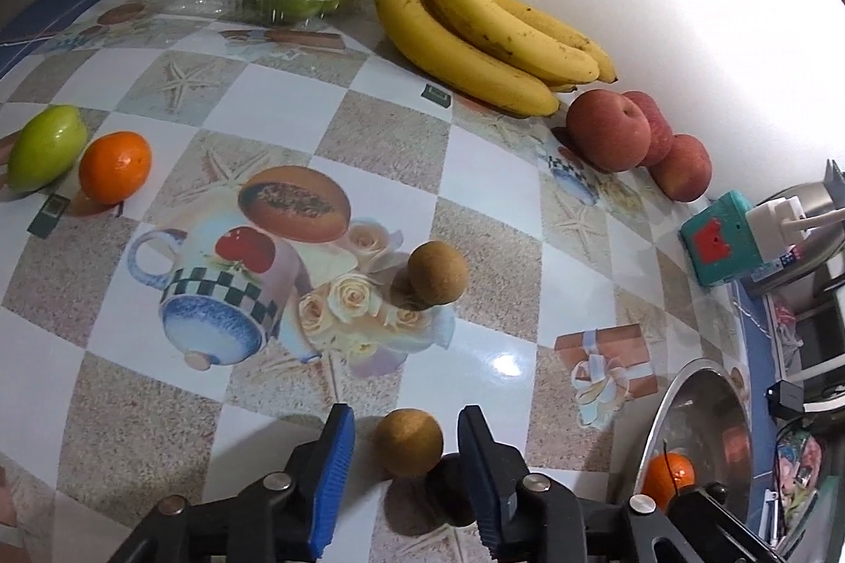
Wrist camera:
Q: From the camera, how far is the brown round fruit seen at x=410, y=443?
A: 12 centimetres
